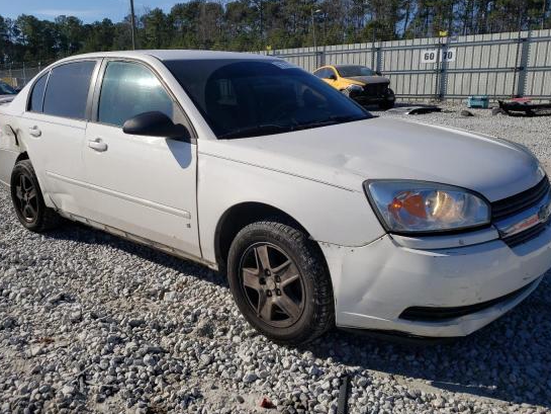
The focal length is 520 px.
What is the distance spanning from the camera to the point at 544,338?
9.71 ft

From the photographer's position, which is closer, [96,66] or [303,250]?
[303,250]

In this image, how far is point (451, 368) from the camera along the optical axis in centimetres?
273

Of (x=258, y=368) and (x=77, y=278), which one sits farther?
(x=77, y=278)

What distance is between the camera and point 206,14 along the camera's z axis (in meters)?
63.0

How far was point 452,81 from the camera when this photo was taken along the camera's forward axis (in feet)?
70.2

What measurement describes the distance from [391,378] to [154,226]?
1.81m

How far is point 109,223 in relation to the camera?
3.93 metres

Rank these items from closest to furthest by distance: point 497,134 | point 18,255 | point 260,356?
1. point 260,356
2. point 18,255
3. point 497,134

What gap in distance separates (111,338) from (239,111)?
1611mm

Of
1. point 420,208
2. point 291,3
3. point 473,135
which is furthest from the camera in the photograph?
point 291,3

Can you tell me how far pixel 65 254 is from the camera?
14.7 ft

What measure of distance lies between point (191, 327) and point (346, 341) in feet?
3.13

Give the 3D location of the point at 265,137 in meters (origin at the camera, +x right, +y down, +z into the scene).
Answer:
(-0.06, -0.42, 3.12)

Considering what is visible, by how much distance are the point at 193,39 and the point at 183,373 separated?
53.7 metres

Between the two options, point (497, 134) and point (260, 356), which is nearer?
point (260, 356)

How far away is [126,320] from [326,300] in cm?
138

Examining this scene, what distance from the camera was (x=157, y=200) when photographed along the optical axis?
340cm

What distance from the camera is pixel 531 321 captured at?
3.13m

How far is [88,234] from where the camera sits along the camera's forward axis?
501cm

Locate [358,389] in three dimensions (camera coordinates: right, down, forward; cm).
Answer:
(41, 90, 257)

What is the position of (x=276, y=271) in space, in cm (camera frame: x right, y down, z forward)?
(0, 35, 281)

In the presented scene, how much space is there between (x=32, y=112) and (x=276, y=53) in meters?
24.7
